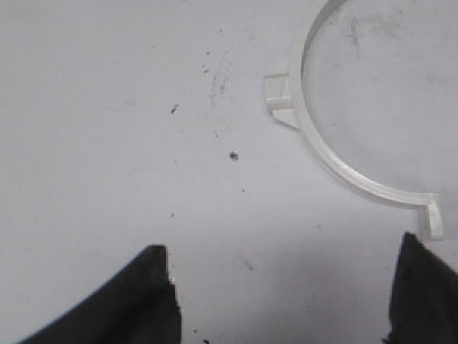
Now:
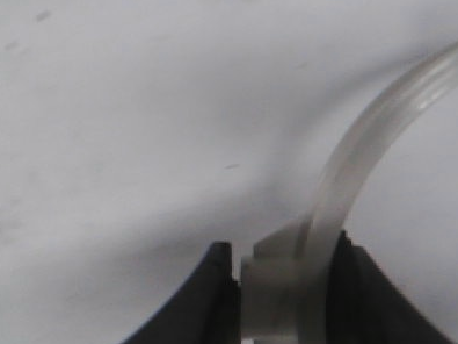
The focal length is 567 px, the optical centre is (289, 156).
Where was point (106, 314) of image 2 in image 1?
[443, 92]
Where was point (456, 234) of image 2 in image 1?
out of view
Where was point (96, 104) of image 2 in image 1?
out of view
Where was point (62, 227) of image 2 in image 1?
[423, 31]
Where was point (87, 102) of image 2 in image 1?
out of view
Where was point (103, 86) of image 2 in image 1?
out of view
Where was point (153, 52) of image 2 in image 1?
out of view
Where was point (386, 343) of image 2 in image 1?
on the gripper
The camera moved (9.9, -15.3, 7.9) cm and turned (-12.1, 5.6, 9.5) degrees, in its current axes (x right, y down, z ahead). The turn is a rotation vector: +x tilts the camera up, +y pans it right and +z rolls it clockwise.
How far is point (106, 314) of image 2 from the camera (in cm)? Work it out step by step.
Match in image 1: (443, 92)
Lens distortion: small
With the camera's turn undone = (443, 92) rotated by (12.1, -5.6, -9.5) degrees = (368, -52)
Disparity in y = -52 − 314 = -366 px
Pixels from centre = -52 − 156 = -208 px
Depth = (focal length × move down − pixels from centre × move ahead) ÷ disparity = (567 × (-15.3) − (-208) × 7.9) ÷ (-366) = (-8675.1 − (-1643.2)) ÷ (-366) = -7031.9 ÷ (-366) = 19.2 cm
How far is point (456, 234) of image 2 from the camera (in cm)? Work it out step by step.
Match in image 1: out of view, so can't triangulate
Depth ≈ 19.8 cm
